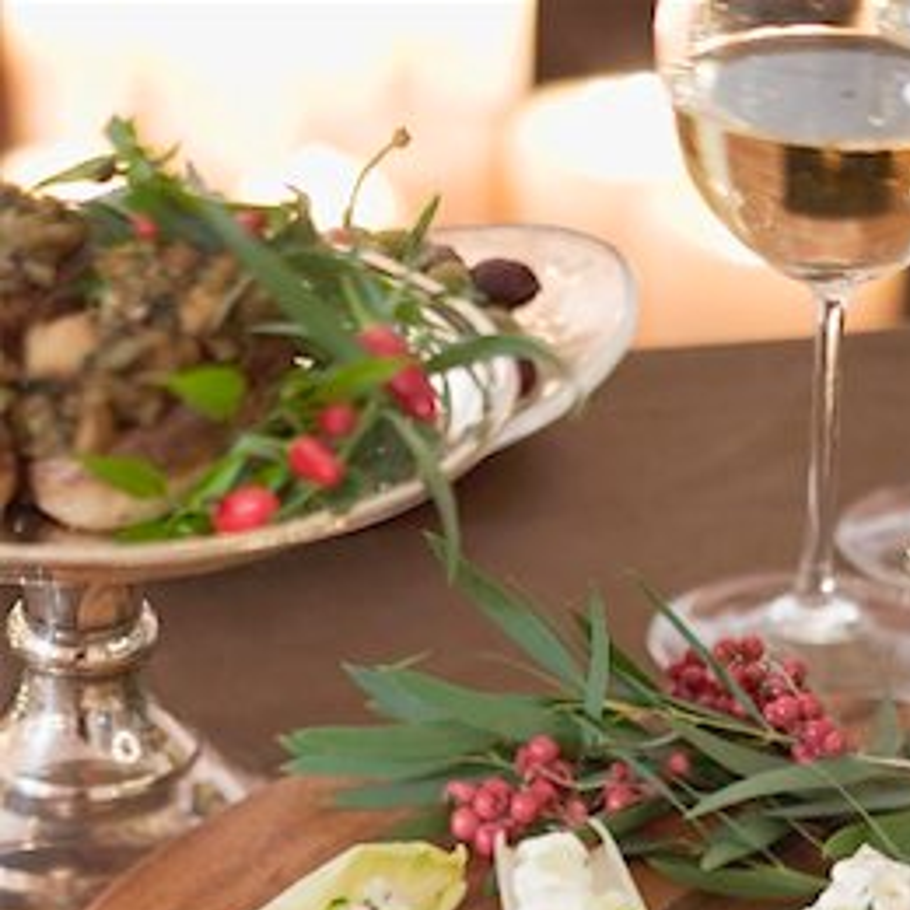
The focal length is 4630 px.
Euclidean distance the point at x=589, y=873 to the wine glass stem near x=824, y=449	195mm
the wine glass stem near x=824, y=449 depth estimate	1170mm
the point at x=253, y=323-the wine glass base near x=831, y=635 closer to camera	the point at x=253, y=323
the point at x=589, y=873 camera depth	1017mm
